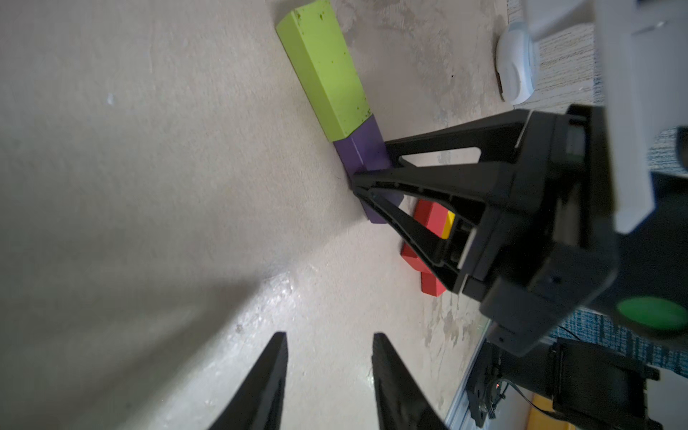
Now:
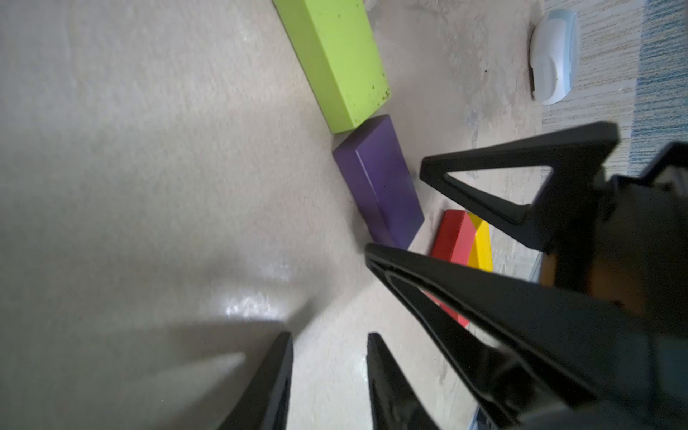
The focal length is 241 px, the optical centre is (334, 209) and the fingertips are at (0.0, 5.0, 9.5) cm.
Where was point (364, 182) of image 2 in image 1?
[356, 159]
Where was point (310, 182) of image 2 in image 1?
[306, 161]
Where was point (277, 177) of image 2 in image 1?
[281, 155]
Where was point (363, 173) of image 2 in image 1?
[356, 153]
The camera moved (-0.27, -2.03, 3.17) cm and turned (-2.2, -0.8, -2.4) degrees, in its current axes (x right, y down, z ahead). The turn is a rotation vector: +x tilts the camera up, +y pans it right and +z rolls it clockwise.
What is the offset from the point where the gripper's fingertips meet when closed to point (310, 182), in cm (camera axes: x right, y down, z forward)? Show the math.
Match in image 1: (306, 161)
Lens distortion: small
Without the rotation = (306, 161) rotated by (2.2, 0.8, 2.4) degrees = (311, 150)
Disparity in y = 150 - 182 = -32 px
Pixels from centre = 150 - 209 = -59 px
Depth = (focal length * move down - pixels from centre * move ahead) / disparity = (241 * (-2.03) - (-59) * 3.17) / (-32) = (-489.23 - (-187.03)) / (-32) = -302.2 / (-32) = 9.4 cm
Right of the camera = (x - centre x) * depth / focal length = (310 - 334) * 9.4 / 241 = -0.9 cm
Down from the camera = (y - centre y) * depth / focal length = (182 - 209) * 9.4 / 241 = -1.1 cm
Offset = (right, down, depth) - fingertips = (-0.9, -1.1, 9.4) - (0.0, 5.0, 9.5) = (-0.9, -6.1, -0.1) cm
Between the fingers? no
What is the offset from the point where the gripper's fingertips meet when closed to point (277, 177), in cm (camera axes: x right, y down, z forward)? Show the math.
Match in image 1: (281, 155)
Lens distortion: small, but non-square pixels can throw off triangulation
Depth: about 9.0 cm
Right of the camera = (x - centre x) * depth / focal length = (277 - 334) * 9.0 / 241 = -2.1 cm
Down from the camera = (y - centre y) * depth / focal length = (177 - 209) * 9.0 / 241 = -1.2 cm
Offset = (right, down, depth) - fingertips = (-2.1, -1.2, 9.0) - (0.0, 5.0, 9.5) = (-2.1, -6.2, -0.5) cm
Between the fingers? no
